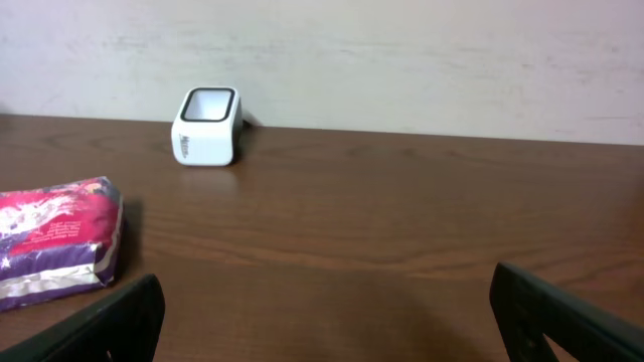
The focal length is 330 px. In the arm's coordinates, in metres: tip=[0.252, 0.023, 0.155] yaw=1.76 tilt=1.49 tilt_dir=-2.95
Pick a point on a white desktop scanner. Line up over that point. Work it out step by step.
White desktop scanner: pixel (206, 126)
Spot straight below the gripper: below the picture
Offset right in the picture ~ -0.162 m
Offset up in the picture ~ 0.374 m
Picture right, in the arm's axes = (cos(yaw), sin(yaw)) = (cos(1.76), sin(1.76)) = (-0.188, 0.982)
Picture up, in the arm's axes = (-sin(yaw), cos(yaw)) = (-0.982, -0.188)
Move = offset right * picture right + offset up * picture up = -0.162 * (-0.188, 0.982) + 0.374 * (-0.982, -0.188) = (-0.337, -0.229) m
Target = tip + move = (0.252, 0.023) + (-0.337, -0.229) = (-0.085, -0.206) m
Distance to move = sqrt((-0.337)**2 + (-0.229)**2) = 0.407 m
Lined up before the move (within 0.02 m)? 0.407 >= 0.02, so no
